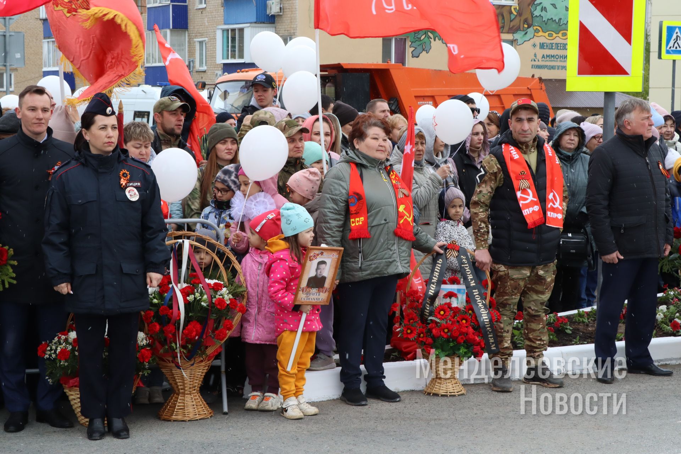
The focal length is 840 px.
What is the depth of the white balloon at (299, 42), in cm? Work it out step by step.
Edge pixels: (287, 43), (315, 46)
Physical size ≈ 36.3 cm
Size in the image = sqrt((315 - 287)^2 + (46 - 43)^2) = 28 px
Depth = focal length * physical size / size in the image = 840 * 36.3 / 28 = 1089.0 cm
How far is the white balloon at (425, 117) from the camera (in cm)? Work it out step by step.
Edge pixels: (424, 104), (424, 127)
Physical size ≈ 23.7 cm
Size in the image = 127 - 104 = 23 px
Depth = focal length * physical size / size in the image = 840 * 23.7 / 23 = 865.6 cm
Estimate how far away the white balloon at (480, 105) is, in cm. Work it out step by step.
Edge pixels: (471, 92), (483, 120)
Physical size ≈ 39.3 cm
Size in the image = sqrt((483 - 471)^2 + (120 - 92)^2) = 30 px
Depth = focal length * physical size / size in the image = 840 * 39.3 / 30 = 1100.4 cm
